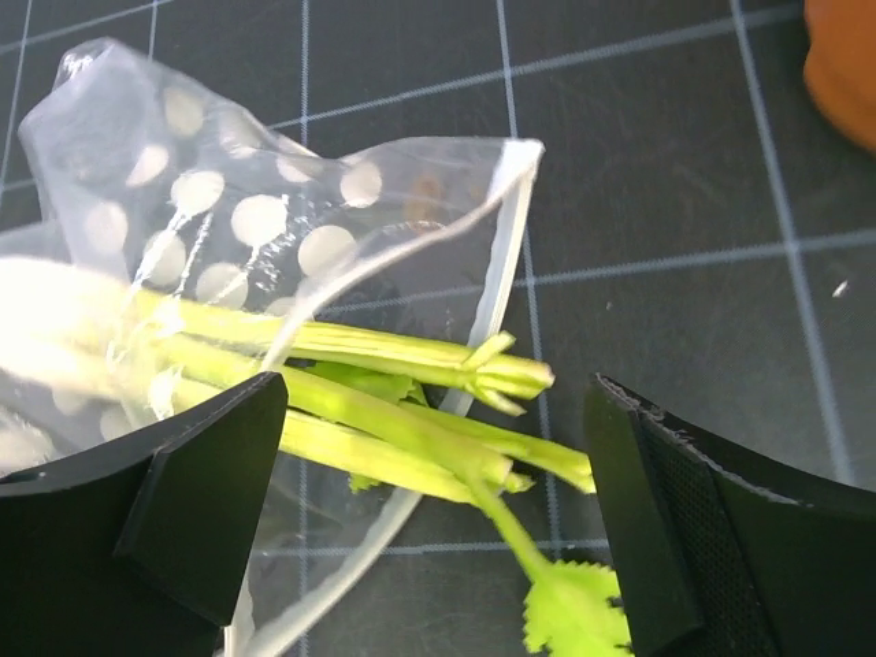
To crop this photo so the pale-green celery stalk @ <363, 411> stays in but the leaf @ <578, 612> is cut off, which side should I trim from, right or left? Right
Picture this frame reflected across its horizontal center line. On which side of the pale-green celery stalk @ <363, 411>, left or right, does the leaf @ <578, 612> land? Right
